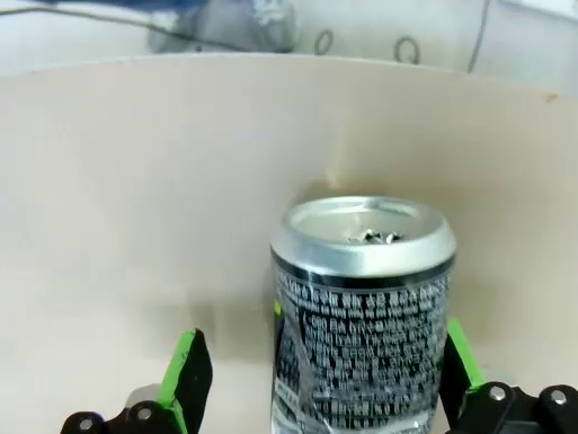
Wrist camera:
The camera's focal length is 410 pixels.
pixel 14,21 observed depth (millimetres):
857
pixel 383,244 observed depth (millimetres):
95
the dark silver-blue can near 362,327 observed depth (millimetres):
93
